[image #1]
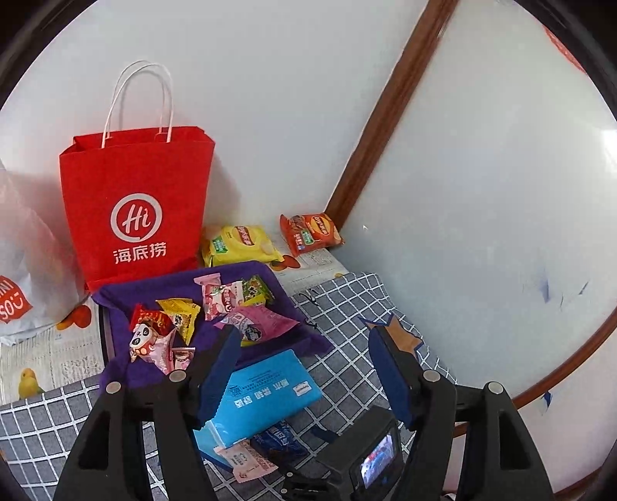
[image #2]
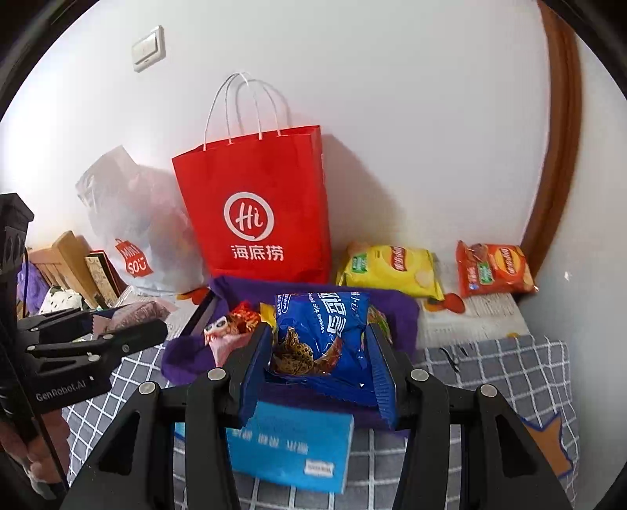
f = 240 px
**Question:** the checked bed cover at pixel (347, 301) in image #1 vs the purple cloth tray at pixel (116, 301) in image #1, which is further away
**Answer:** Looks like the checked bed cover.

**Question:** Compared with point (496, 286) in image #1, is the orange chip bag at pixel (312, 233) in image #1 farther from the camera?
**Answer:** yes

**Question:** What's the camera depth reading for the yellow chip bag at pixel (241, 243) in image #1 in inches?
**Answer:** 19.9 inches or so.

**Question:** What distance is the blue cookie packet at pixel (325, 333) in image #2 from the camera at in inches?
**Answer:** It's roughly 4.4 inches from the lens.

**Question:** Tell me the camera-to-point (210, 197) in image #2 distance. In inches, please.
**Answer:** It's about 13.3 inches away.

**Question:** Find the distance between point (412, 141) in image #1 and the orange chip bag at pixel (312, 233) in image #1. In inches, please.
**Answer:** roughly 15.1 inches

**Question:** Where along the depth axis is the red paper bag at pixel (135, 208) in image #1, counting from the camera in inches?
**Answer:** 10.6 inches.

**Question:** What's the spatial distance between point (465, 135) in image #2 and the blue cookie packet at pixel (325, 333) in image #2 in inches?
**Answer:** Just about 16.2 inches.

